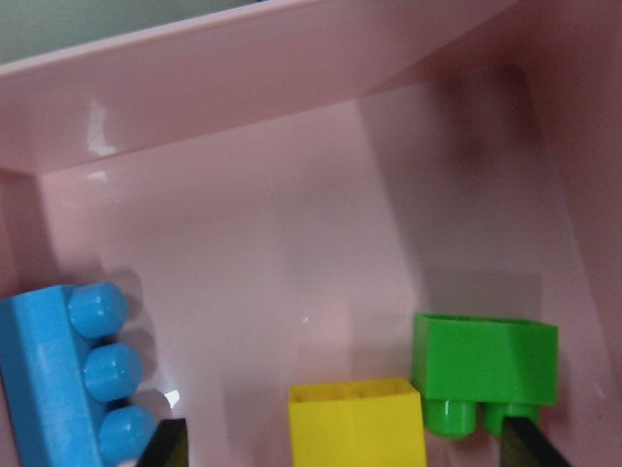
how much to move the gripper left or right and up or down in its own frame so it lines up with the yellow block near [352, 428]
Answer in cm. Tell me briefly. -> Move 0.7 centimeters right and 3.5 centimeters down.
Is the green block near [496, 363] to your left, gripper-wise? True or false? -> False
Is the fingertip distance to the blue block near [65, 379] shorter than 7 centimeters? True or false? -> False
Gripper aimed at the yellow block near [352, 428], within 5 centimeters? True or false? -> True
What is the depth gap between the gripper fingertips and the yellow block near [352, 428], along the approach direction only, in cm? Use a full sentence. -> The along-axis distance from the fingertips to the yellow block near [352, 428] works out to 6.4 centimeters.
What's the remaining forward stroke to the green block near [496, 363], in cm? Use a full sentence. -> Projected onto the approach axis, the distance from the fingertips to the green block near [496, 363] comes to 6.7 centimeters.
